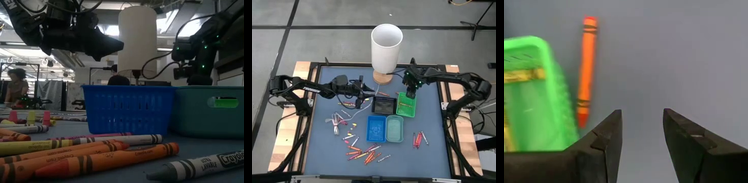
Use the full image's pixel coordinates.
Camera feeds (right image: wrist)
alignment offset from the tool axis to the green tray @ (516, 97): 10.5 centimetres to the left; 0.1 centimetres up.
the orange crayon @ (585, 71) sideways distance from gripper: 4.5 centimetres to the left.
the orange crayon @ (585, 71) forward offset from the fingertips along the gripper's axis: 4.1 centimetres.
